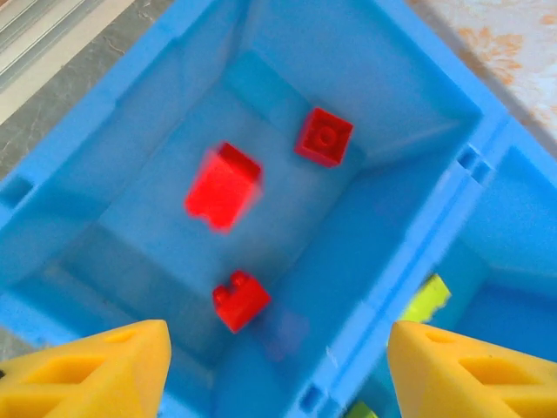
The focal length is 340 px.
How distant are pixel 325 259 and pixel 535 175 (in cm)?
12.4

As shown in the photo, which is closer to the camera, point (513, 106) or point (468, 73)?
point (468, 73)

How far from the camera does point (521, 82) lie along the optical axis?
0.267 meters

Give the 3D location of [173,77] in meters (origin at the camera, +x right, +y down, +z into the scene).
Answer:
(-0.049, -0.065, 0.167)

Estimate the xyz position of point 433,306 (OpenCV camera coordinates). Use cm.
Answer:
(11.8, 7.2, 25.1)

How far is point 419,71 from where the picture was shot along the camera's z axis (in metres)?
0.174

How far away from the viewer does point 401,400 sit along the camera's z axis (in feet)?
0.282

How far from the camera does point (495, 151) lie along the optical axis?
0.173 meters

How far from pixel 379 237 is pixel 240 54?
0.162 metres

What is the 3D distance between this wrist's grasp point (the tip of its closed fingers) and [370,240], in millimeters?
103

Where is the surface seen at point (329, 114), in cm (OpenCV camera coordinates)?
(3.9, -6.7, 24.2)

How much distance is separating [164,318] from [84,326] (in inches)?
2.32

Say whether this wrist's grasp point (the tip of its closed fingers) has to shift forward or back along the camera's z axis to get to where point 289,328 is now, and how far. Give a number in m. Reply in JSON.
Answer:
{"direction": "forward", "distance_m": 0.097}

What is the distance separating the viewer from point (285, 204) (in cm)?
25.8

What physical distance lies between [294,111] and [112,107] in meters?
0.155

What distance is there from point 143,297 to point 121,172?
0.287 ft

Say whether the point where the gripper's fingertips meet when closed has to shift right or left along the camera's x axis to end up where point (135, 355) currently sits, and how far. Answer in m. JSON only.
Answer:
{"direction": "left", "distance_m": 0.031}

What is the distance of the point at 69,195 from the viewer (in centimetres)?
15.5

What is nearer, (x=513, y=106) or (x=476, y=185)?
(x=476, y=185)

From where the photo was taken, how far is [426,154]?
0.645 feet

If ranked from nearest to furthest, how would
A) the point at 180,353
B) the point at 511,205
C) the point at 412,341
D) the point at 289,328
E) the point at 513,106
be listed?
the point at 412,341 < the point at 289,328 < the point at 511,205 < the point at 180,353 < the point at 513,106

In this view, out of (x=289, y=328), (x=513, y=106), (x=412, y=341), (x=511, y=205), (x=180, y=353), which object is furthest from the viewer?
(x=513, y=106)

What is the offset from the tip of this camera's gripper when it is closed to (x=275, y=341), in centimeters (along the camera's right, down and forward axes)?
(-0.1, 4.0, 10.0)

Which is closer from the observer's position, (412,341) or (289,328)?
(412,341)

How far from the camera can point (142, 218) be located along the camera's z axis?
0.765ft

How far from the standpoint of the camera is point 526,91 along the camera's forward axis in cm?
27.2

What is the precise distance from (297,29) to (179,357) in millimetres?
225
